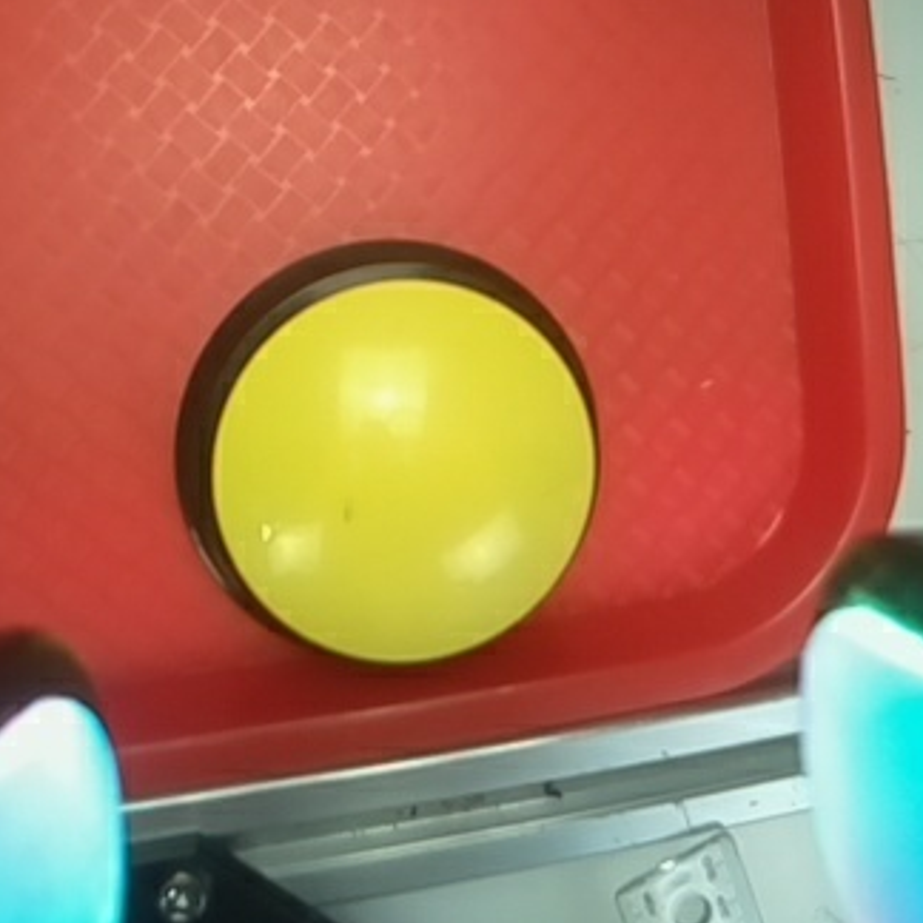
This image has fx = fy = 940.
What is the distance between the camera and the yellow button? Measure in mm. Roughly is fine.
164 mm.
Quick check: width of the yellow button? Measure in mm. Roughly is fine.
76 mm.
